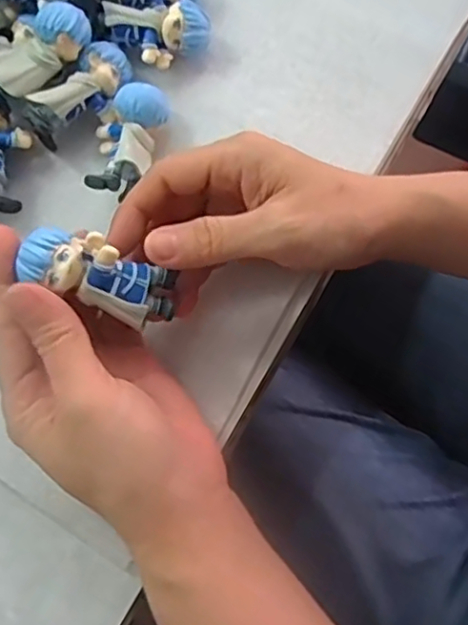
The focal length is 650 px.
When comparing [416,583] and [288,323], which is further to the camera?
[416,583]

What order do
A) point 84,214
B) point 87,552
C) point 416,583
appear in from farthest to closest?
point 416,583 > point 84,214 > point 87,552

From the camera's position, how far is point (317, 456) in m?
0.449

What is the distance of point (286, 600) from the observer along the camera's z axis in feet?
0.890

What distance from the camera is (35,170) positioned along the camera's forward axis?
1.138 feet

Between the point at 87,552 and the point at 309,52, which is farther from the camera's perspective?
the point at 309,52

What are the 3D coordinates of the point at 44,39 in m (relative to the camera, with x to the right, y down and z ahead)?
(-0.096, -0.138, 0.326)

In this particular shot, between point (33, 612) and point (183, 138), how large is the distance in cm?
23.1

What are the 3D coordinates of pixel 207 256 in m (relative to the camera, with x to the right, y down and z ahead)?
(-0.010, -0.023, 0.263)

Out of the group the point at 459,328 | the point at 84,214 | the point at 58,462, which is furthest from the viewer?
the point at 459,328

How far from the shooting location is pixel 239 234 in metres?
0.259

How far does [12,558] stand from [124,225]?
0.490ft

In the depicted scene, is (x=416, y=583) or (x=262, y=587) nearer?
(x=262, y=587)

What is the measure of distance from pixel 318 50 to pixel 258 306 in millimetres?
157

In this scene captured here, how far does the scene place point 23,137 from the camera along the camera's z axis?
334mm

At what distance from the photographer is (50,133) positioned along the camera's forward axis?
34.3cm

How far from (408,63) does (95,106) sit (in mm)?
174

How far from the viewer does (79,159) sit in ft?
1.138

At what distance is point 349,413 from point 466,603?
0.459 ft

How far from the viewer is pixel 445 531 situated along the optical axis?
1.418ft

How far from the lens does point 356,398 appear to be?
51.1cm

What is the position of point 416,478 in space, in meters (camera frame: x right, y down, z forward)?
(0.128, 0.116, 0.457)

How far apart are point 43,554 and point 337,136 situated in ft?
0.795
